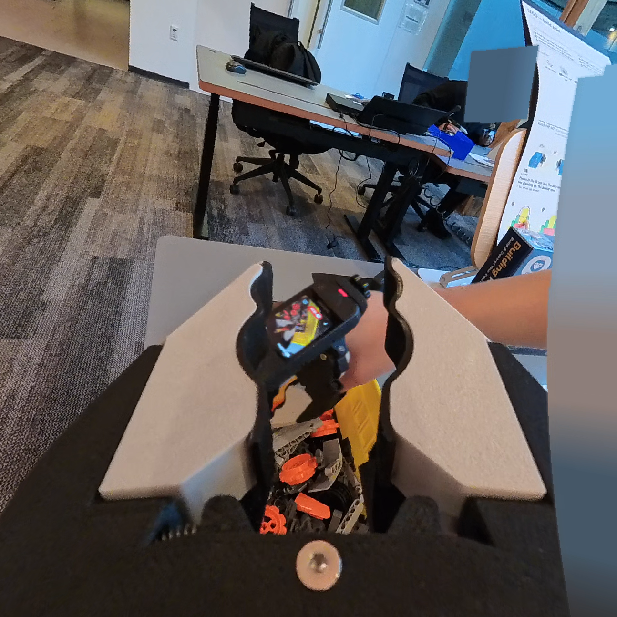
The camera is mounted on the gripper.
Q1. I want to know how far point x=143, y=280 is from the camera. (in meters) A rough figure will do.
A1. 1.6 metres

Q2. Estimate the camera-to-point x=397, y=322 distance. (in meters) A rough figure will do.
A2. 0.1 metres

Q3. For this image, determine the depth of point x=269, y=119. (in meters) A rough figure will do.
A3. 1.6 metres

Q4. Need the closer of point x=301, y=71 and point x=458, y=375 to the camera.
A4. point x=458, y=375

